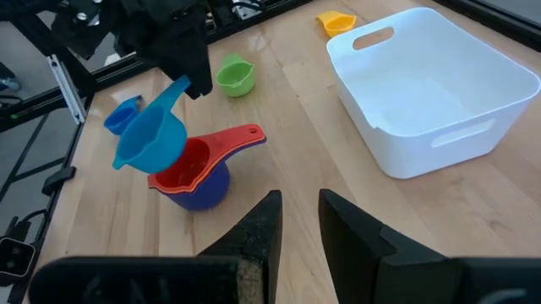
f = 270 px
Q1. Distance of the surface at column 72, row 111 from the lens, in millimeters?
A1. The depth of the surface at column 72, row 111 is 566 mm.

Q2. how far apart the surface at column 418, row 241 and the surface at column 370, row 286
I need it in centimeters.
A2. The real-world distance between the surface at column 418, row 241 and the surface at column 370, row 286 is approximately 22.1 cm.

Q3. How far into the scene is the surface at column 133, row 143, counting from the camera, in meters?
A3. The surface at column 133, row 143 is at a depth of 0.278 m.

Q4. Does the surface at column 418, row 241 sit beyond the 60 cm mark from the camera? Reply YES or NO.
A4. NO

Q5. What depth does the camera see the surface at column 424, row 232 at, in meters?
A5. Seen from the camera, the surface at column 424, row 232 lies at a depth of 0.249 m.

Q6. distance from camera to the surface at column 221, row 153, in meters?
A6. The surface at column 221, row 153 has a depth from the camera of 0.305 m.

